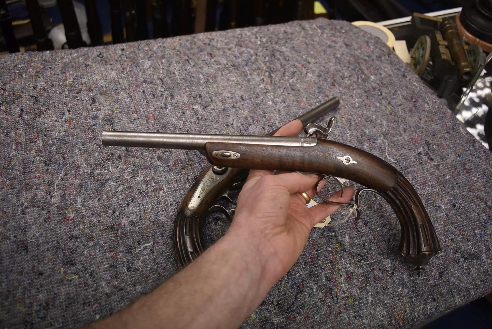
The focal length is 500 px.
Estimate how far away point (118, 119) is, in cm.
62.9
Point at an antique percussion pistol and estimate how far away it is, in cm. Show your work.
Pixel: (286, 158)
Endpoints: (103, 143), (421, 202)
Size in pixels = √((421 − 103)² + (202 − 143)²) = 323 px
Physical size ≈ 33.1 cm
Depth = focal length × physical size / size in pixels = 500 × 33.1 / 323 = 51.2 cm
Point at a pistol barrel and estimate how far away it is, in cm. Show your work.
Pixel: (194, 139)
Endpoints: (101, 138), (316, 141)
Size in pixels = √((316 − 101)² + (141 − 138)²) = 215 px
Physical size ≈ 21.7 cm
Depth = focal length × physical size / size in pixels = 500 × 21.7 / 215 = 50.5 cm
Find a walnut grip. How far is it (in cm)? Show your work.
Pixel: (349, 169)
Endpoints: (209, 142), (431, 223)
Size in pixels = √((431 − 209)² + (223 − 142)²) = 236 px
Physical size ≈ 24.2 cm
Depth = focal length × physical size / size in pixels = 500 × 24.2 / 236 = 51.3 cm
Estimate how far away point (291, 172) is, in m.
0.51
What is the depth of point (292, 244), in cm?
47.9
